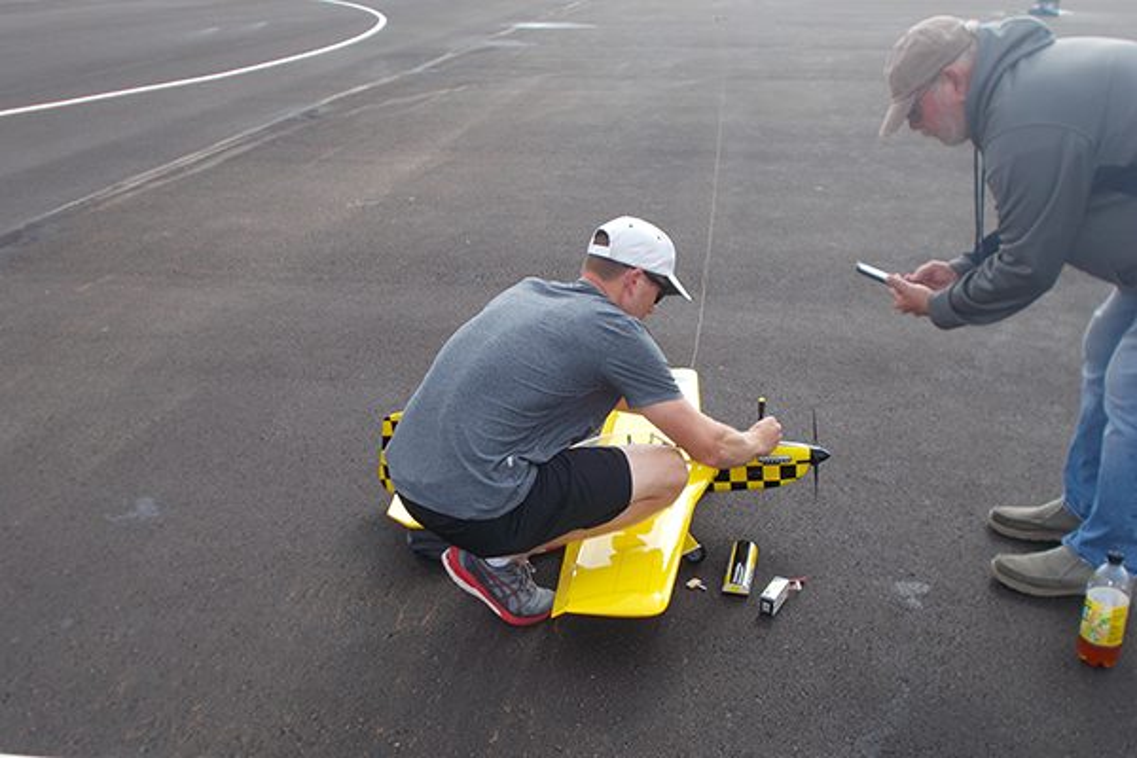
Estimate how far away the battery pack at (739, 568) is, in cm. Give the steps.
Endpoints: (747, 540), (734, 595)
Real span ≈ 21.6 cm
Span in pixels = sqrt((747 - 734)^2 + (595 - 540)^2) = 57 px
Focal length ≈ 870 px
Distance from the camera = focal length * real span / span in pixels = 870 * 21.6 / 57 = 329.7 cm
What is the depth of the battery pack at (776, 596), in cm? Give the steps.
Endpoints: (788, 578), (761, 613)
Real span ≈ 15.9 cm
Span in pixels = sqrt((788 - 761)^2 + (613 - 578)^2) = 44 px
Distance from the camera = focal length * real span / span in pixels = 870 * 15.9 / 44 = 314.4 cm
